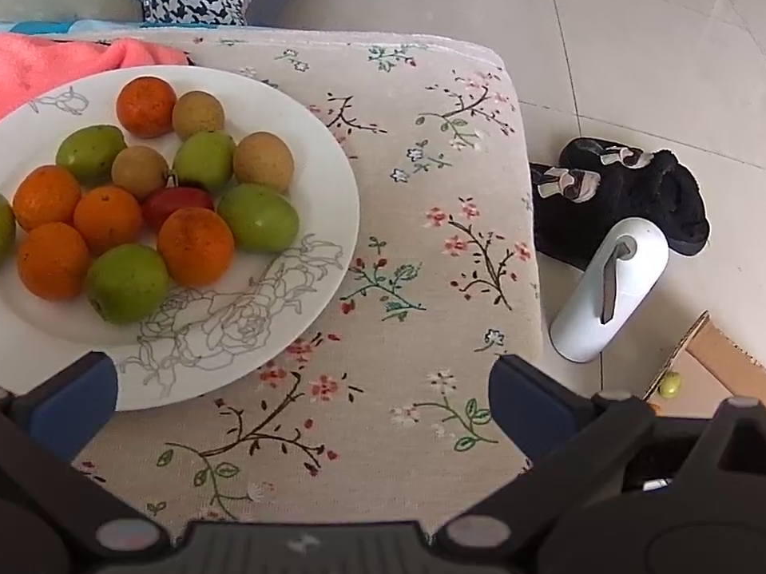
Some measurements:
> If you moved each item into the custom-cut foam slot meant for the other, which would refuse to go in, the white bottle seen at (631, 257) or the orange seen at (196, 243)?
The white bottle.
> Would the white plate seen at (219, 333) be right of centre in a horizontally flipped copy of this image?
Yes.
> If the image were cropped to keep only x < width / 2, would the orange seen at (196, 243) be cut out?
No.
> Was the camera aimed too far left to have the cardboard box seen at (716, 369) centred?
Yes.
> Is it false that the orange seen at (196, 243) is bigger than the white bottle seen at (631, 257) in real life?
Yes.
> Would the orange seen at (196, 243) be on the left or right hand side of a person facing the camera head-on?
Right.
